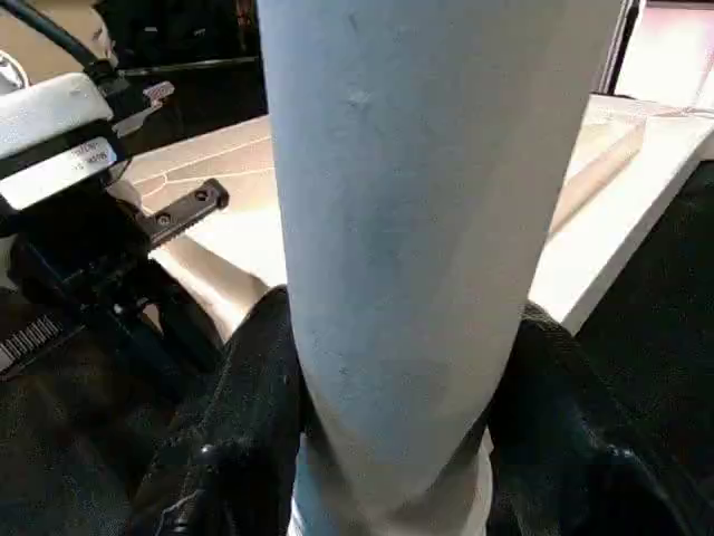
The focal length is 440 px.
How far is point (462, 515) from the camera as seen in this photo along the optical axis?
8.6 cm

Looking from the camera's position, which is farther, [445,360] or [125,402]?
[125,402]

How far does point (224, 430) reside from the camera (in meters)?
0.057

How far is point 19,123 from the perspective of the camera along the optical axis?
162 millimetres

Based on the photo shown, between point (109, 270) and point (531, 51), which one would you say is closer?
point (531, 51)

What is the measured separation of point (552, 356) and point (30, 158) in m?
0.188

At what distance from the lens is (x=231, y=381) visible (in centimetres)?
6.6

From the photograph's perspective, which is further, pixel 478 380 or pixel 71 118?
pixel 71 118

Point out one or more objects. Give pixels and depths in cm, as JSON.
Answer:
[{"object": "tube", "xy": [414, 223], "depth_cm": 5.2}]

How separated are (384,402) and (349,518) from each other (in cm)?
3.2

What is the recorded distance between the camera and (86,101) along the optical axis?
0.174 metres

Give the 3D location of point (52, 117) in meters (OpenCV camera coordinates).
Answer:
(-0.113, -0.055, 0.168)

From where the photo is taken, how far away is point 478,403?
0.073 meters

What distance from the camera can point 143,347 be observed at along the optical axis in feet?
0.685

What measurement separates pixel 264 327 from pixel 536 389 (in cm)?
4.6

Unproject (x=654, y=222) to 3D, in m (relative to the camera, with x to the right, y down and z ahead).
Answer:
(0.200, -0.026, 0.283)

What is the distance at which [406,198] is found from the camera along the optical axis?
5.1 centimetres
